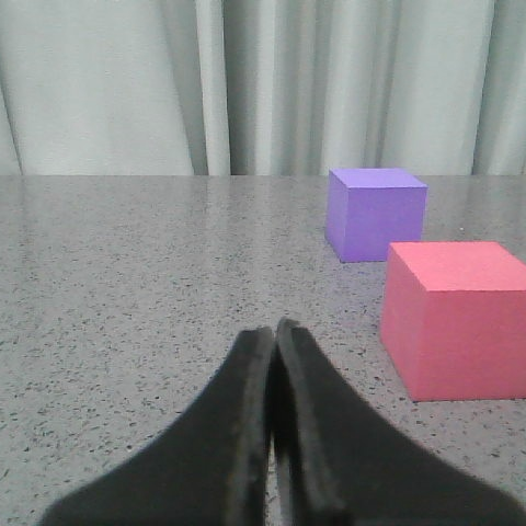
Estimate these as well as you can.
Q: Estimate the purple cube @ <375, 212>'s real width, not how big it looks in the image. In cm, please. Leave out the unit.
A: 7.9
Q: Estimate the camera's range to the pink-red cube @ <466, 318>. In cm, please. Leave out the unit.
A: 24.3
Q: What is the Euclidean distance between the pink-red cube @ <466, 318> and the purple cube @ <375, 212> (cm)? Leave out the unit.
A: 16.6
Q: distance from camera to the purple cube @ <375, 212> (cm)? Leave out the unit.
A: 40.0
